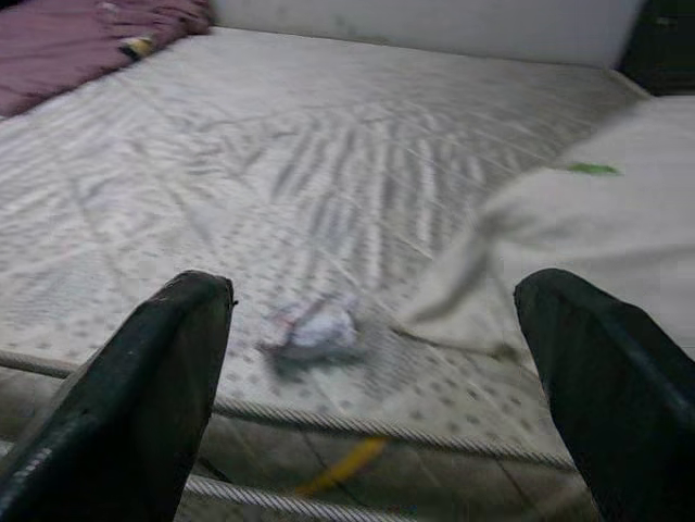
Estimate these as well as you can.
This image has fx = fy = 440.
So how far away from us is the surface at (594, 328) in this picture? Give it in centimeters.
7.4
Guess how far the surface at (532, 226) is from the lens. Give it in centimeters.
35.6
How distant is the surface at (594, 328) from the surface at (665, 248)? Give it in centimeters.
29.0
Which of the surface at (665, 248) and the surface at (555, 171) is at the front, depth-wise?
surface at (665, 248)
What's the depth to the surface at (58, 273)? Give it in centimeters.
41.7
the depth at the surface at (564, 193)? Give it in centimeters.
35.3
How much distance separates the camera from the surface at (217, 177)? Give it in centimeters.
58.9
